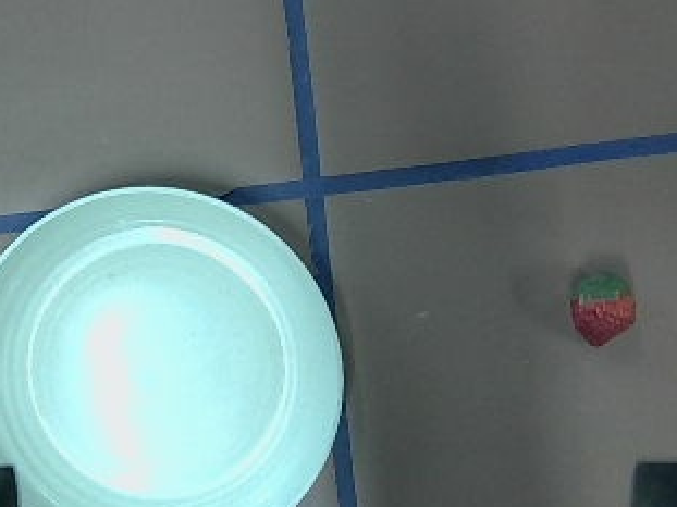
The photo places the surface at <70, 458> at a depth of 527 mm.
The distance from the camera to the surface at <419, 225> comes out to 536 mm.
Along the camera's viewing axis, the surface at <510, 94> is 532 mm out.
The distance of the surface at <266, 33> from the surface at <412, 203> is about 116 mm.
